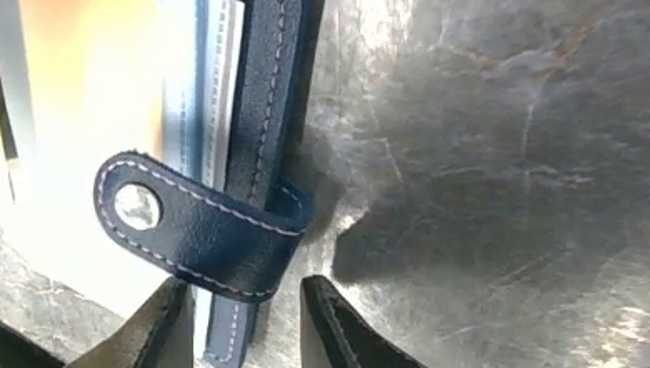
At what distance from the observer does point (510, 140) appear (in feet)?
0.388

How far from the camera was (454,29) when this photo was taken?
113 millimetres

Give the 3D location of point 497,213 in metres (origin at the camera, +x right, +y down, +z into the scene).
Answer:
(0.029, 0.005, 0.126)

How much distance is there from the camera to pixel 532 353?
0.453 ft

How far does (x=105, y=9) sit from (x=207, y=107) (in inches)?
1.03

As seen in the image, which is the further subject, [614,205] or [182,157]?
[182,157]

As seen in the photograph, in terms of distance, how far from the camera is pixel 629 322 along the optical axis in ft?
0.410

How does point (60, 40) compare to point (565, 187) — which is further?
point (60, 40)

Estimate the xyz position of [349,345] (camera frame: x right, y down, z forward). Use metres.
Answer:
(0.003, 0.023, 0.102)

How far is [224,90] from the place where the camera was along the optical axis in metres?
0.132

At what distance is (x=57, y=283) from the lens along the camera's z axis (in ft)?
0.700

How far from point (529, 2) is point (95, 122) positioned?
0.089m

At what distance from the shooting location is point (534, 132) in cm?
11.6

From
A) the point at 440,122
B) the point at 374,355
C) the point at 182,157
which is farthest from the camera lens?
the point at 182,157

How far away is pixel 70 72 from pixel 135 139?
19 mm

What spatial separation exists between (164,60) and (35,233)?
81 mm

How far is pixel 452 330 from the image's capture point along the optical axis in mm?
145

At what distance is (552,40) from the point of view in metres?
0.107

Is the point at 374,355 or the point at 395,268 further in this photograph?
the point at 395,268

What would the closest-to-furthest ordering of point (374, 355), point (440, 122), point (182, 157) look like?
point (374, 355), point (440, 122), point (182, 157)

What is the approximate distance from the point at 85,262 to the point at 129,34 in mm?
79

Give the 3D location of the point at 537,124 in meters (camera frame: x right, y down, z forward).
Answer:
(0.032, -0.009, 0.115)

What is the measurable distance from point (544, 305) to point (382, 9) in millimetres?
59
